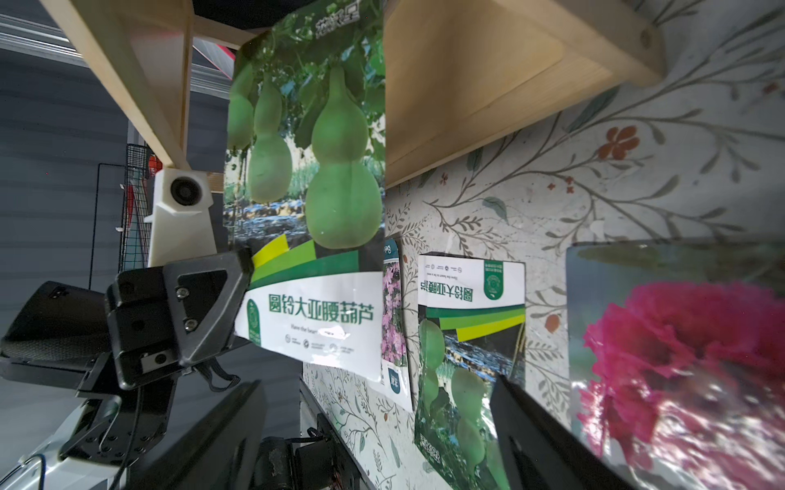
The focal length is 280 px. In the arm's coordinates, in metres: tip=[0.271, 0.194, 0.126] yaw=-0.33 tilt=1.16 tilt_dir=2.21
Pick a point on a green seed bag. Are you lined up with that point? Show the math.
Green seed bag: at (303, 176)
Going straight down, the gripper lands at: (572, 351)
Offset right in the picture ≈ -0.058 m
Offset up in the picture ≈ 0.086 m
Picture right, in the arm's axes = (cos(yaw), sin(yaw)) = (cos(-0.33), sin(-0.33)) = (0.946, -0.324)
Picture up, in the arm's axes = (-sin(yaw), cos(yaw)) = (0.324, 0.946)
Move = offset right × picture right + offset up × picture up = -0.058 × (0.946, -0.324) + 0.086 × (0.324, 0.946) = (-0.027, 0.100) m
New position = tip + move = (0.271, 0.194) + (-0.027, 0.100) = (0.244, 0.294) m
Distance to move = √((-0.027)² + 0.100²) = 0.104 m
Lined up (within 0.02 m)? 0.104 ≥ 0.02, so no
